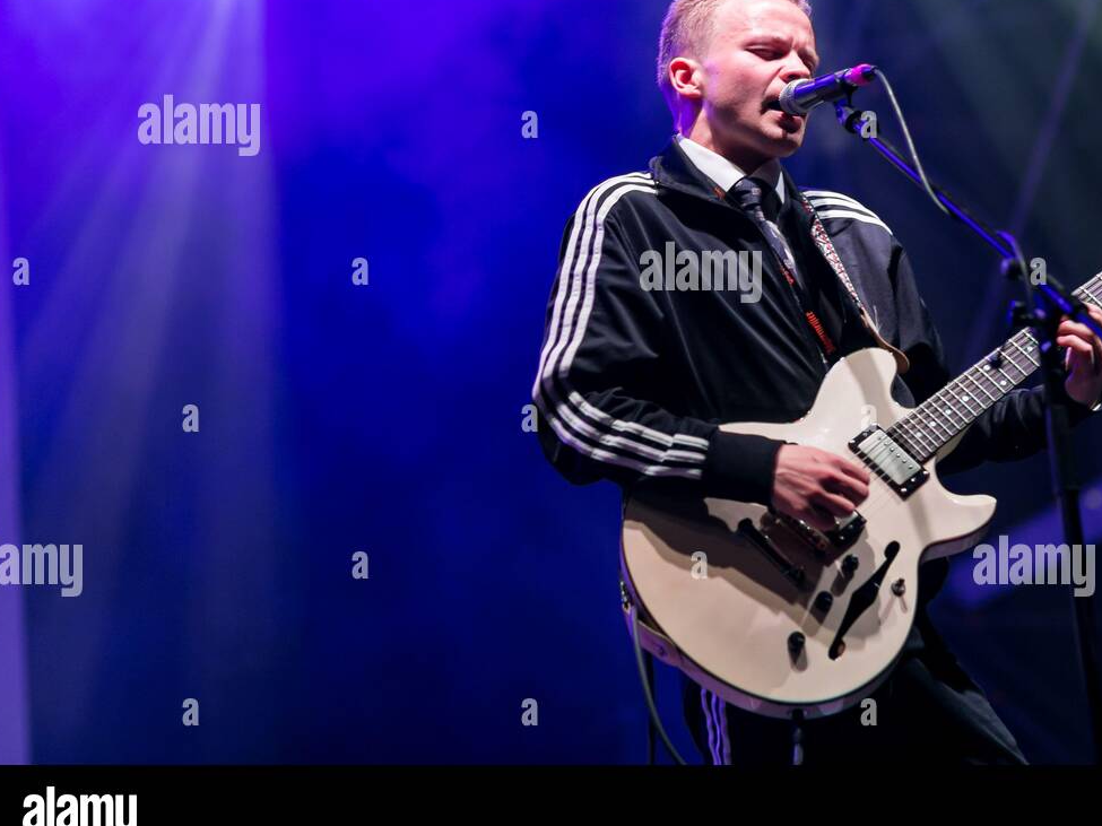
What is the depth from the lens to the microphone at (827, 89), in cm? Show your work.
Edges: (779, 105), (876, 72)
Actual span across the view: about 22.2 cm
Span in the image = sqrt((876 - 779)^2 + (105 - 72)^2) = 102 px
Focal length: about 1310 px
Distance from the camera = focal length * actual span / span in the image = 1310 * 22.2 / 102 = 285.1 cm
